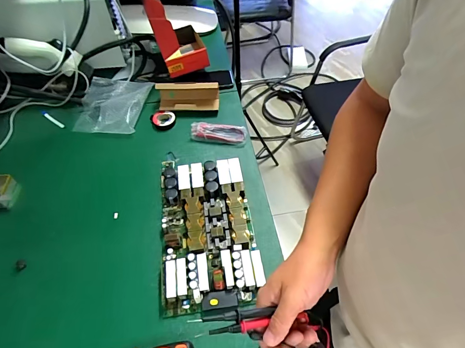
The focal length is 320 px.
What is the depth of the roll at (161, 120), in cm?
89.4
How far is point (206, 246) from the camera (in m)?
0.67
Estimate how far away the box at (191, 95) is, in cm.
91.3
